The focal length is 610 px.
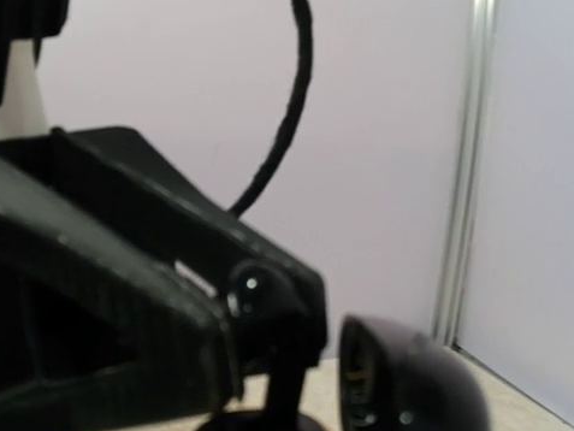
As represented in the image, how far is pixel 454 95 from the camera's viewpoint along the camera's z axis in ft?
3.11

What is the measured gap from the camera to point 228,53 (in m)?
0.79

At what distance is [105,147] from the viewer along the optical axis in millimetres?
134

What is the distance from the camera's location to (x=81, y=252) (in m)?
0.09

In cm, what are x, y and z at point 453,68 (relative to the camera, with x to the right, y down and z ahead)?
(26.0, -23.0, 93.7)

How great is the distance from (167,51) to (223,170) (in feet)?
0.57

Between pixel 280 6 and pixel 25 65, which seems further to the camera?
pixel 280 6

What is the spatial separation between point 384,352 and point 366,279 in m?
0.88

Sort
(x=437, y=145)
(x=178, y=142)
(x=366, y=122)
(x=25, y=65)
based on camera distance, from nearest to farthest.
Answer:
(x=25, y=65) → (x=178, y=142) → (x=366, y=122) → (x=437, y=145)

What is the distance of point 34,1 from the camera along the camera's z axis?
0.13 meters

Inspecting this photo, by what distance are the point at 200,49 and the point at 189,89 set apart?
0.175ft

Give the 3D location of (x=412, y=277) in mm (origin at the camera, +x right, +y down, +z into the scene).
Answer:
(205, 101, 993)

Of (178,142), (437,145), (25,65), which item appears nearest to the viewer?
(25,65)

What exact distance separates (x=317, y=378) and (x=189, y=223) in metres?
0.75

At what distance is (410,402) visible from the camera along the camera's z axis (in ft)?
0.26

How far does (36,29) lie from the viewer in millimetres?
133

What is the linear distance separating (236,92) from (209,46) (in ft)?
0.23

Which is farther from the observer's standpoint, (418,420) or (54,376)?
(54,376)

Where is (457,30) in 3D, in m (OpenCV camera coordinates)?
(0.267, -0.287, 0.925)

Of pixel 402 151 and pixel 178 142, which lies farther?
pixel 402 151

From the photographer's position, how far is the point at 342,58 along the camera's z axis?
0.86 meters

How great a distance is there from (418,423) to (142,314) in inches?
1.65

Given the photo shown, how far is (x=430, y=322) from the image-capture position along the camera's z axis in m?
1.03
